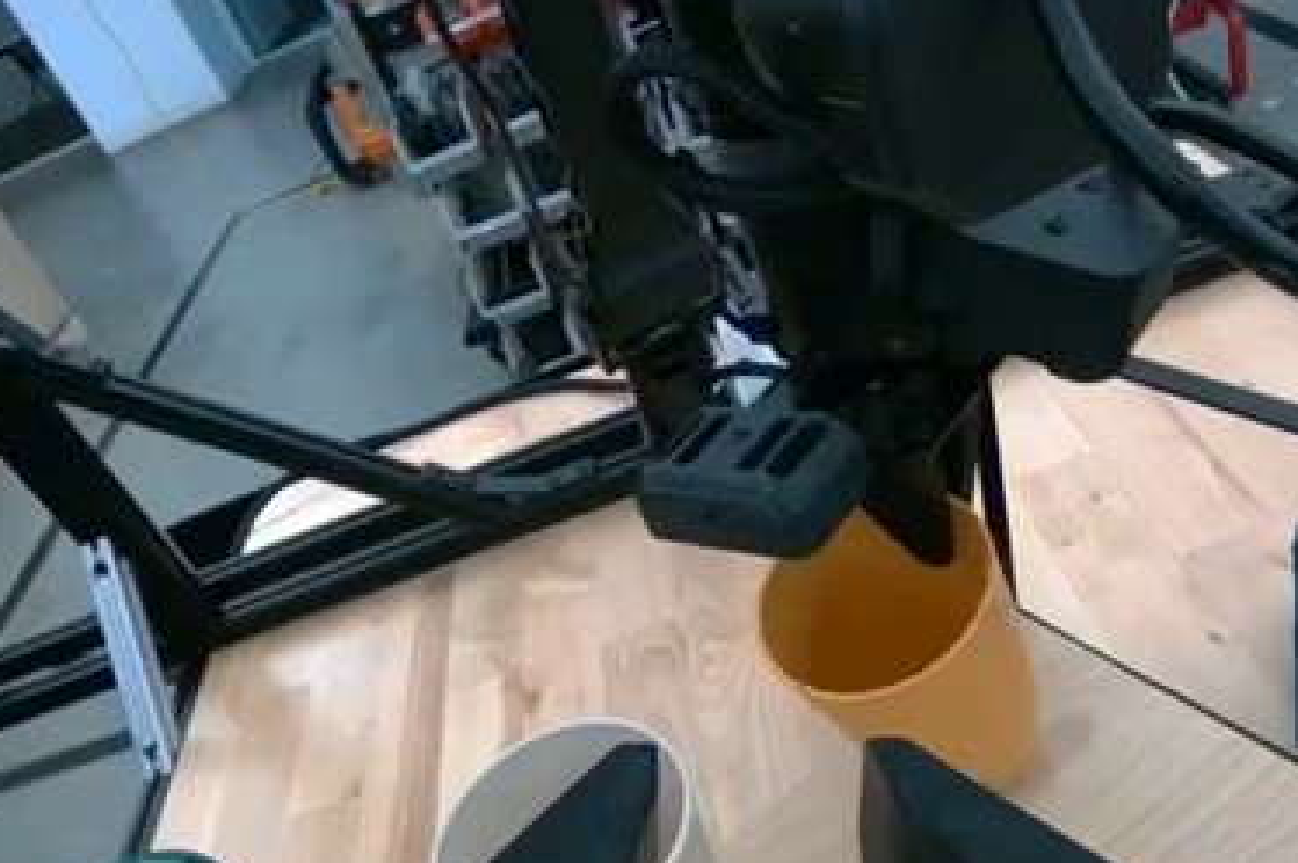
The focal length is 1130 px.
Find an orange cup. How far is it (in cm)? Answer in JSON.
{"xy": [889, 628], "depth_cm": 38.6}
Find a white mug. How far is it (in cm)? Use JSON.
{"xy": [541, 767], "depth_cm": 35.2}
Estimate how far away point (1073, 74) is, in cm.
19.8
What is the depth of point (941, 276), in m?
0.284
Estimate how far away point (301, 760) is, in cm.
63.9
